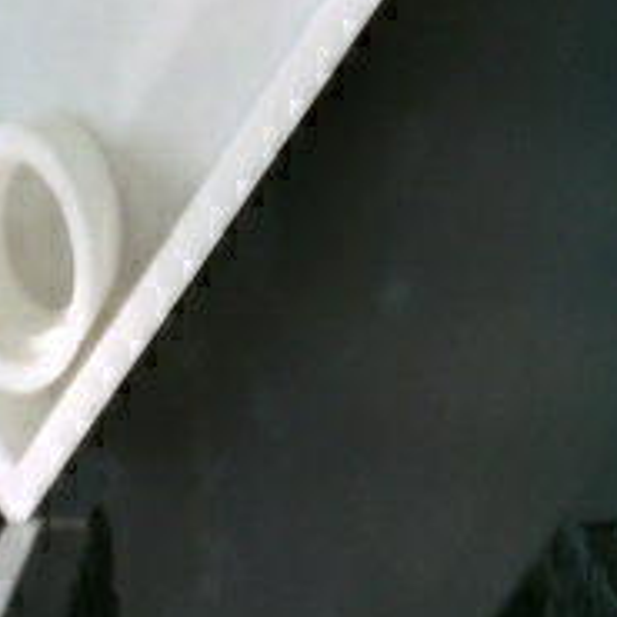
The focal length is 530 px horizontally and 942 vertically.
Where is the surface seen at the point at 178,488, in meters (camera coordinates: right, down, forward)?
(-0.037, 0.029, 0.151)

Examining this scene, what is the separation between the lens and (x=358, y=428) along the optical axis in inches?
6.09

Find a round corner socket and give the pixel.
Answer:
[25,248]

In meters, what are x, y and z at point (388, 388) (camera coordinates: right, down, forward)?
(0.023, 0.013, 0.154)

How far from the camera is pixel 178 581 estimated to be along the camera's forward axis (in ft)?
0.51

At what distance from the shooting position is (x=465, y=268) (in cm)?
15.1

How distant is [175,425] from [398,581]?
7.3 centimetres

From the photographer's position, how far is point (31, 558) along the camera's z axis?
0.07 meters

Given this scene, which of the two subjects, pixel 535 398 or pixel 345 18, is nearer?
pixel 345 18

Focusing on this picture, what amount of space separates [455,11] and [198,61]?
6.8cm

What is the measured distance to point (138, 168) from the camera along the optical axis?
13.6 centimetres

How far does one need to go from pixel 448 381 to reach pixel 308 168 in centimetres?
5.5

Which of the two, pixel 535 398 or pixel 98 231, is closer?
pixel 98 231

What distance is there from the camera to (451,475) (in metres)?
0.16

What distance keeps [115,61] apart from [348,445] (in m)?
0.09

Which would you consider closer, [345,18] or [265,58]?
[345,18]

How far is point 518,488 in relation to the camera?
164mm

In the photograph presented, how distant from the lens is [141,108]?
0.13 metres
